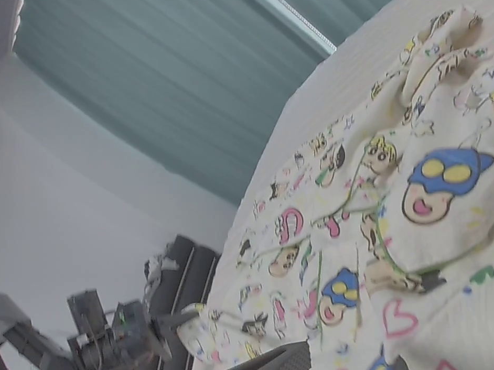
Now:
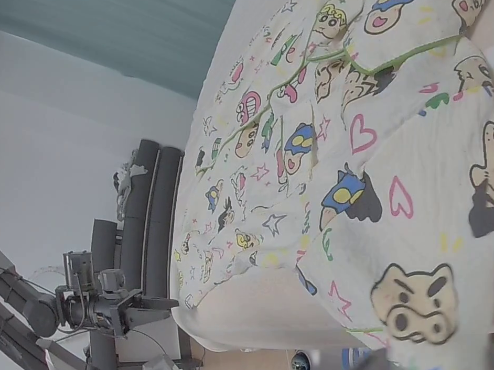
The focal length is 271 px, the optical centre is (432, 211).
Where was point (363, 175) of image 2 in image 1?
moved
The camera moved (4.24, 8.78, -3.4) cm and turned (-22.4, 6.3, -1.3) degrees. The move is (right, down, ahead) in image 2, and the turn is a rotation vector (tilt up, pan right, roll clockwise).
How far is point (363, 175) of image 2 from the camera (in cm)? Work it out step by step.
In image 1: it moved, so can't triangulate
Estimated depth ≈ 15.2 cm
